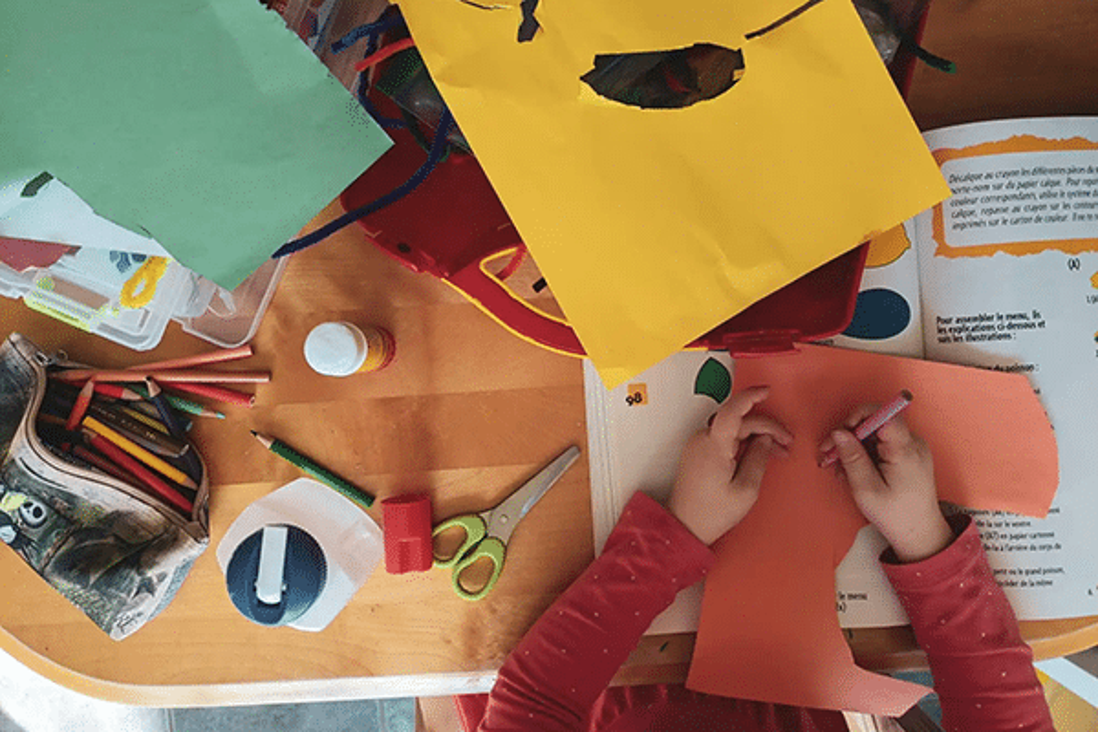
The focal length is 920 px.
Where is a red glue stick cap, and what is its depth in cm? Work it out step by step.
Location: (407, 533)
Endpoints: (407, 496), (409, 571)
Size in pixels = √((409 − 407)² + (571 − 496)²) = 75 px
True size ≈ 4.9 cm
Depth = focal length × true size ÷ size in pixels = 920 × 4.9 ÷ 75 = 60.1 cm
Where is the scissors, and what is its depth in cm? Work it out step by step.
Location: (496, 526)
Endpoints: (452, 581), (573, 445)
Size in pixels = √((573 − 452)² + (581 − 445)²) = 182 px
True size ≈ 12.2 cm
Depth = focal length × true size ÷ size in pixels = 920 × 12.2 ÷ 182 = 61.7 cm
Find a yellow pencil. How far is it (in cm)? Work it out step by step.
Location: (139, 452)
Endpoints: (85, 419), (196, 489)
Size in pixels = √((196 − 85)² + (489 − 419)²) = 131 px
True size ≈ 8.7 cm
Depth = focal length × true size ÷ size in pixels = 920 × 8.7 ÷ 131 = 61.1 cm
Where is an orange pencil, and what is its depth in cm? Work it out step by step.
Location: (171, 377)
Endpoints: (57, 376), (269, 377)
Size in pixels = √((269 − 57)² + (377 − 376)²) = 212 px
True size ≈ 14.3 cm
Depth = focal length × true size ÷ size in pixels = 920 × 14.3 ÷ 212 = 62.1 cm
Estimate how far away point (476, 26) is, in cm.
44.2
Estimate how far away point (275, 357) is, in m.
0.63
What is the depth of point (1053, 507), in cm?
60.4
